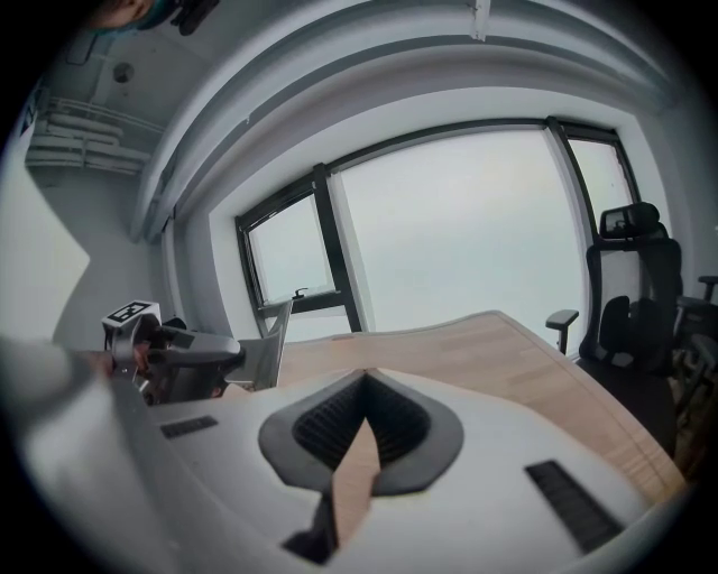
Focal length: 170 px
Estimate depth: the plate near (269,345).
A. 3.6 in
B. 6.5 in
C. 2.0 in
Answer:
B. 6.5 in
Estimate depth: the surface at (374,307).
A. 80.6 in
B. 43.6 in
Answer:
B. 43.6 in
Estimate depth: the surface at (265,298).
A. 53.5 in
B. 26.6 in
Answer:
A. 53.5 in
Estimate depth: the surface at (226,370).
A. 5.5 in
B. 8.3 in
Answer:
A. 5.5 in
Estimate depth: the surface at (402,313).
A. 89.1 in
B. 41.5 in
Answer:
B. 41.5 in
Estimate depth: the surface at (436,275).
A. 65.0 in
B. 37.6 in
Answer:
B. 37.6 in
